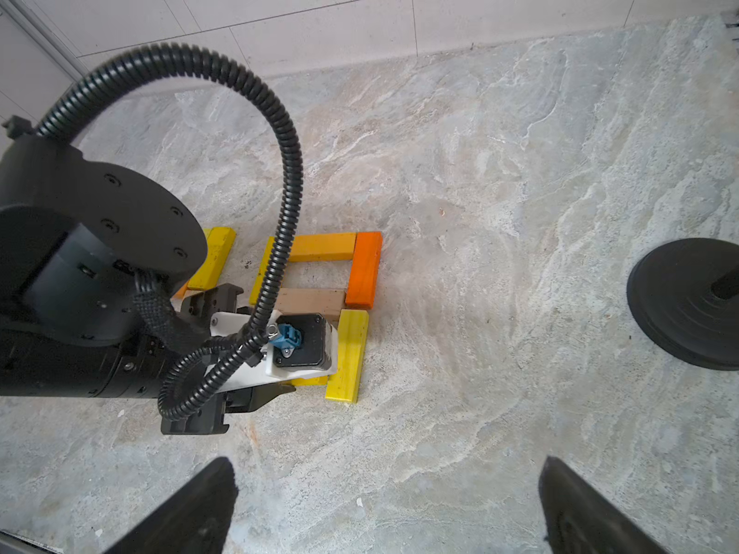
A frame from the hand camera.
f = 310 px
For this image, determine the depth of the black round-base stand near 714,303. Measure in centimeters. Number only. 25.1
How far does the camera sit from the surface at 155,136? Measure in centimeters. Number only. 61.0
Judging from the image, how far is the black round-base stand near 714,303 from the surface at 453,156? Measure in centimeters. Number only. 29.5
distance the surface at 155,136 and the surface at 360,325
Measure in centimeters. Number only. 56.4
